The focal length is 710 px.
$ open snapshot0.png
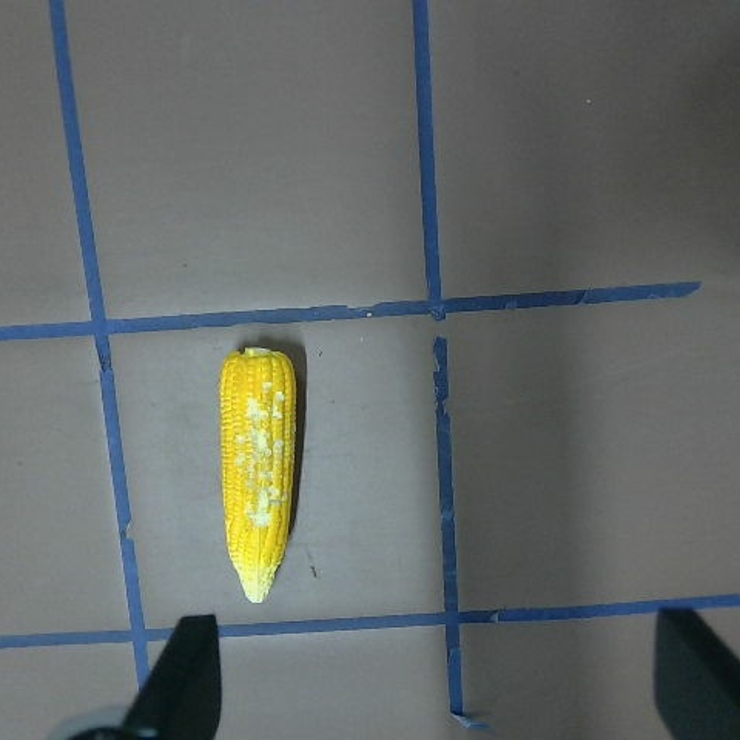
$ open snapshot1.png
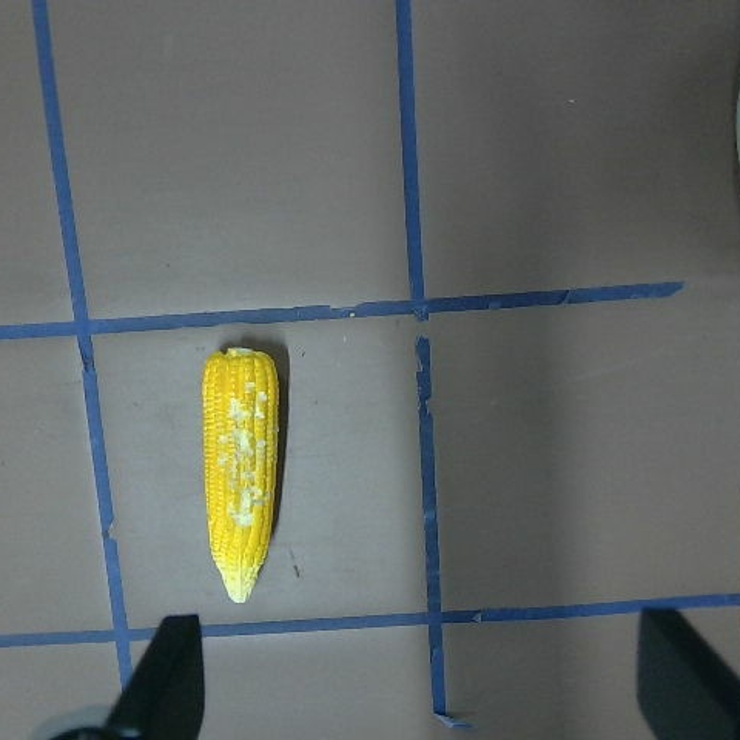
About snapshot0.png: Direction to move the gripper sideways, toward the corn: left.
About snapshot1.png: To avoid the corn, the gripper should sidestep right.
